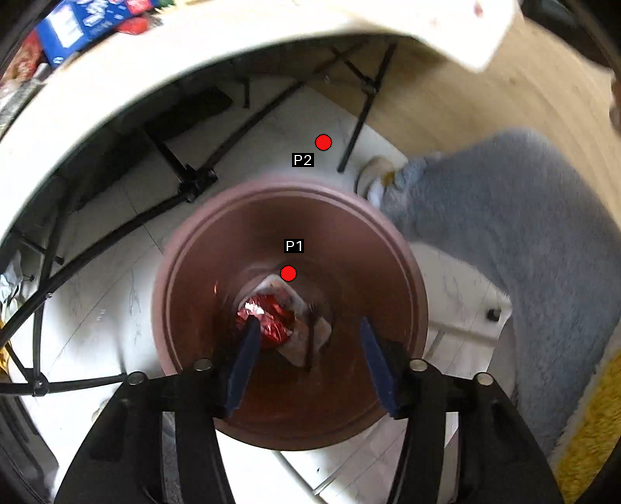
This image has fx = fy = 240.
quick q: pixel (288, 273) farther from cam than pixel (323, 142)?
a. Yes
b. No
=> b.
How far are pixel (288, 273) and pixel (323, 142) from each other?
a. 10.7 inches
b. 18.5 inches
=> b.
